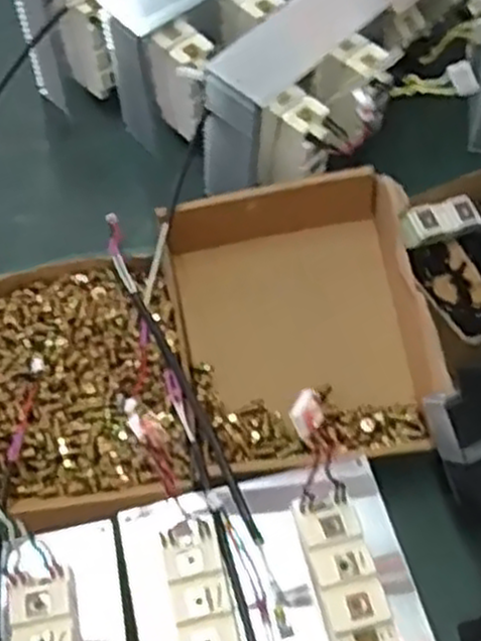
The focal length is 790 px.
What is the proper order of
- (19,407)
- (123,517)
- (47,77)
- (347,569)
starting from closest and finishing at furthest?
(347,569) → (123,517) → (19,407) → (47,77)

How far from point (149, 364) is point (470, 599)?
26.3 centimetres

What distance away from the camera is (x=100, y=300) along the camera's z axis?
60.6 cm

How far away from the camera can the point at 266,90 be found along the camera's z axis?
22.43 inches

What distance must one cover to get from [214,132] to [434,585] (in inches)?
14.81

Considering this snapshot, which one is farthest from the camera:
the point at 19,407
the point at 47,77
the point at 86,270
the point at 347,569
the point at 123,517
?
the point at 47,77

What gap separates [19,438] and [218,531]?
0.17 m

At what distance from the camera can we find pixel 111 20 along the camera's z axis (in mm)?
660

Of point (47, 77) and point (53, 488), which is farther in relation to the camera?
point (47, 77)

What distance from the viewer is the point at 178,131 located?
2.386 ft

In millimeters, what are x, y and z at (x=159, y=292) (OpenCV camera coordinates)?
(-63, -21, 613)

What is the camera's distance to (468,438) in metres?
0.48

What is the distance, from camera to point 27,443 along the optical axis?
53.6 cm

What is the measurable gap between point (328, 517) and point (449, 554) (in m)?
0.11

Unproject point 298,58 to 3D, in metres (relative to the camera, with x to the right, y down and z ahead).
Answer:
(0.043, -0.191, 0.583)

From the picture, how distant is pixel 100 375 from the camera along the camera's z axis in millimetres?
569

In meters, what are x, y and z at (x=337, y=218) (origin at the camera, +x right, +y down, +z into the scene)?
(0.076, -0.080, 0.626)

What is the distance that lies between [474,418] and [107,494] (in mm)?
237

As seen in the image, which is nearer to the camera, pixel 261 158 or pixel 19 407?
pixel 19 407

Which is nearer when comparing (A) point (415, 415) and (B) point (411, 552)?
(B) point (411, 552)

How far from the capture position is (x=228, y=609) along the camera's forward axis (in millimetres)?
421

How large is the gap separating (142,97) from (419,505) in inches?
17.37

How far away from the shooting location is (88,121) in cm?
78.9
